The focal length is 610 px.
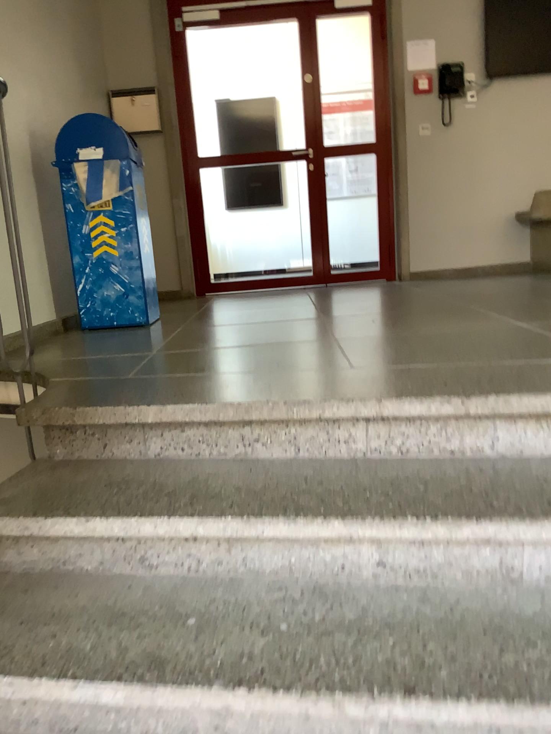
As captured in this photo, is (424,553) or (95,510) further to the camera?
(95,510)

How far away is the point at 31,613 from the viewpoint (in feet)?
4.20

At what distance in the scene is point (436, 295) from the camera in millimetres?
3455

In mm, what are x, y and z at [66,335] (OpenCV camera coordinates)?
(-1048, -118, 3059)

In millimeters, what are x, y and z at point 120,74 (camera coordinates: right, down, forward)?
(-1187, -2198, 4695)

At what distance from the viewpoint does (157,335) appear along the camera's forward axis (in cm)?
286

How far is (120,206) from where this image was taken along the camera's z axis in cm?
314

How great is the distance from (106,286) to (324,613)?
7.78 feet

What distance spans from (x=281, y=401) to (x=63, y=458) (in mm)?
652

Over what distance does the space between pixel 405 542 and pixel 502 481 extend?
0.94 ft

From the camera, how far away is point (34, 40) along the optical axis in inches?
125

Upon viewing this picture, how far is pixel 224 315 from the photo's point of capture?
330 centimetres

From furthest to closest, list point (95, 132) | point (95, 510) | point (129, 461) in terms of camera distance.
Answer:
point (95, 132), point (129, 461), point (95, 510)

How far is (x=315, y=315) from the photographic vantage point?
300cm

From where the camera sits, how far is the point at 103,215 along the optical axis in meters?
3.13

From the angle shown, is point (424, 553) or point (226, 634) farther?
point (424, 553)

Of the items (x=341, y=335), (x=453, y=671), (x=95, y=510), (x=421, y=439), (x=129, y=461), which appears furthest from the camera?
(x=341, y=335)

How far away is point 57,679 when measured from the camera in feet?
3.66

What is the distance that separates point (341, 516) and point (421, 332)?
1.19 m

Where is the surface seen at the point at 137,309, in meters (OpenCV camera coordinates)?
(-0.72, -0.26, 3.21)

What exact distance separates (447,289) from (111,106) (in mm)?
2995

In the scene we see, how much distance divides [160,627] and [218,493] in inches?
12.5

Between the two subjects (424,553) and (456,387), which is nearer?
(424,553)
